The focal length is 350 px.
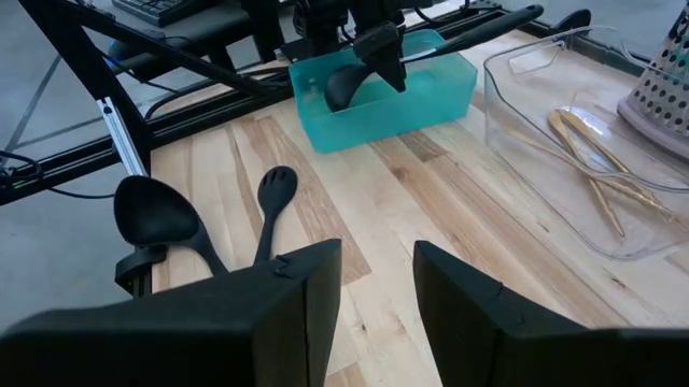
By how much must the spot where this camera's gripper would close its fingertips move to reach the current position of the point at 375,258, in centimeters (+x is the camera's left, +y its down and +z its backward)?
(-2.1, 5.0, -26.7)

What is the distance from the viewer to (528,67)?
1.907 ft

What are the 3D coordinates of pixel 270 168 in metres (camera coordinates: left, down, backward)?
(0.111, -0.040, -0.516)

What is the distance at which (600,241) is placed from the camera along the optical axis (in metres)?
0.342

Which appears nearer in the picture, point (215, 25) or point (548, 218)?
point (548, 218)

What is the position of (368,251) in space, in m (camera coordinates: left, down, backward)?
(-0.025, 0.061, -0.384)

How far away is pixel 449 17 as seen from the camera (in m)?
0.740

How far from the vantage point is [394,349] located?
1.001 ft

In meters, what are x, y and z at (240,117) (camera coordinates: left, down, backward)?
(0.191, -0.141, -0.636)

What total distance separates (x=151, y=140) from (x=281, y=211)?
323 mm

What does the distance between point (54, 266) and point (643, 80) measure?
7.666 ft

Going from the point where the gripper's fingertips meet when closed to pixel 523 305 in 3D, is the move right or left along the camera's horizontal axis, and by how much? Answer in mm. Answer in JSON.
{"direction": "right", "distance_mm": 23}

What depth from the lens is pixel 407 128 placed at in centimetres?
51.2

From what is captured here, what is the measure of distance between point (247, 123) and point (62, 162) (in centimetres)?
33.4

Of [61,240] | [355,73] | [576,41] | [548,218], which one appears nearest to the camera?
[548,218]

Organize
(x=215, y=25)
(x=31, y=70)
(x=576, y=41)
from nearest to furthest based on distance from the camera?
(x=576, y=41), (x=215, y=25), (x=31, y=70)

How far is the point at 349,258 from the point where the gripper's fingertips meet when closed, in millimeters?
277

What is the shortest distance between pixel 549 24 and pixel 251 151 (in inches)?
22.85

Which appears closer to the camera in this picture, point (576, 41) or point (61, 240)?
point (576, 41)

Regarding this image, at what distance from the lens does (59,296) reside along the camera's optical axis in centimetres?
161.5

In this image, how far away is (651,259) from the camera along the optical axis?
0.322 metres

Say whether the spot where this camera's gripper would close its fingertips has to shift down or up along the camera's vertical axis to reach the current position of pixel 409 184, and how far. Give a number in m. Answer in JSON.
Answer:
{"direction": "up", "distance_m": 0.032}

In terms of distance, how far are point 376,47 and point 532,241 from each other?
282mm

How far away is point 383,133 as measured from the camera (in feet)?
1.673

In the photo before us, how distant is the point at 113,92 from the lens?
541mm

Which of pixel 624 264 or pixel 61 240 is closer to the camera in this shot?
pixel 624 264

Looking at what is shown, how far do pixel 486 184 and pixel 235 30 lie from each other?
2.440ft
